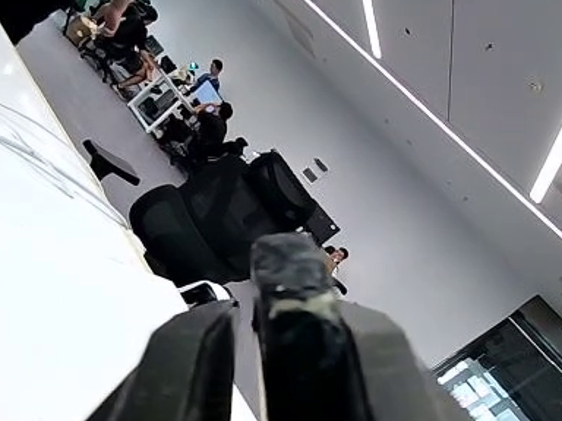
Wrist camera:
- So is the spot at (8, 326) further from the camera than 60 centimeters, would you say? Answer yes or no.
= no
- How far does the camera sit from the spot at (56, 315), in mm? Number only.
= 409
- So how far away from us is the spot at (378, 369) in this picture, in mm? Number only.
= 65
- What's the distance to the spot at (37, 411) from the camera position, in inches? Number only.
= 12
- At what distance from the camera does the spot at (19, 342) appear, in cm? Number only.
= 34
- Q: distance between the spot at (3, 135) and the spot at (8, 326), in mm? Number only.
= 358
